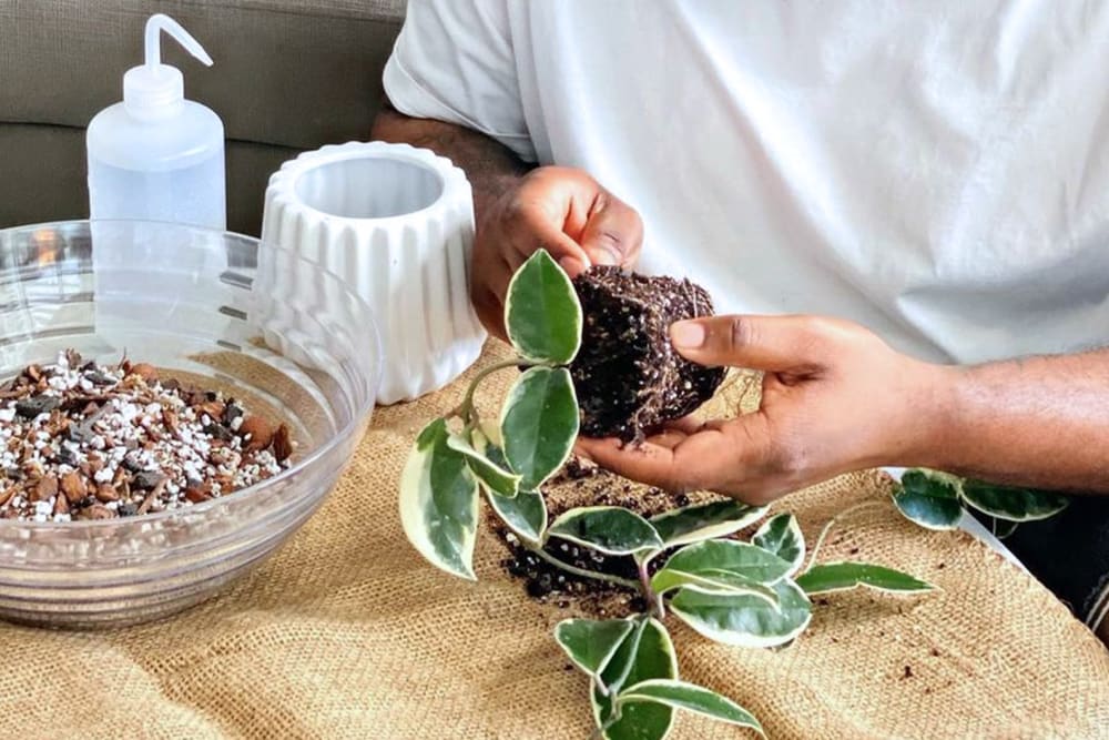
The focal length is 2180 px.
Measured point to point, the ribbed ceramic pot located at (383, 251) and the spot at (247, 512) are 21.4 centimetres apart.
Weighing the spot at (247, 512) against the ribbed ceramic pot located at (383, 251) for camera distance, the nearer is the spot at (247, 512).
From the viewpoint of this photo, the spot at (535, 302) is 103.2 centimetres away.
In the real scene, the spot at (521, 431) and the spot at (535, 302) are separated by 6.1 centimetres, point to point.
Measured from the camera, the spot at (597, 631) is 104.1 centimetres away.
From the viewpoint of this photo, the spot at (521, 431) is 103.0 centimetres away.
